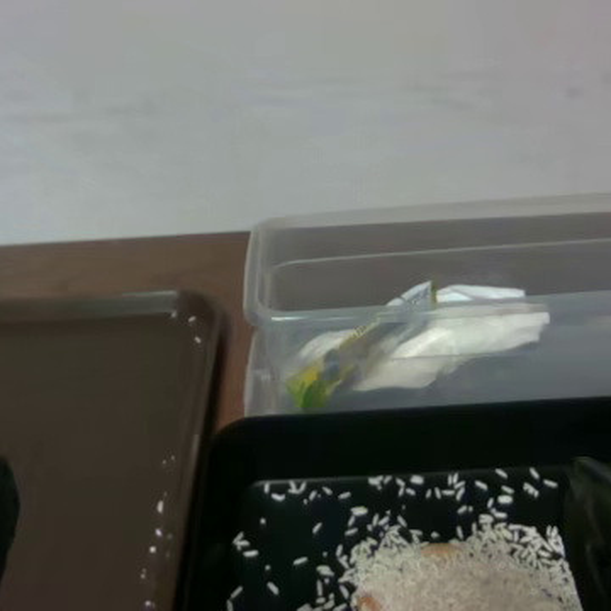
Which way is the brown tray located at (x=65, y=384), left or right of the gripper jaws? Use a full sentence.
To grasp the brown tray located at (x=65, y=384), the jaws have to slide left.
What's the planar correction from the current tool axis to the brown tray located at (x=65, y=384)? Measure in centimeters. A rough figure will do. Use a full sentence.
The in-plane displacement from the gripper axis to the brown tray located at (x=65, y=384) amounts to 16 cm left and 15 cm down.
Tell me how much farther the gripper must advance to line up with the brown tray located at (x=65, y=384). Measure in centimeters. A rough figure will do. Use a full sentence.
Depth-wise, along the approach, the brown tray located at (x=65, y=384) lies in front of the fingers by 26 cm.
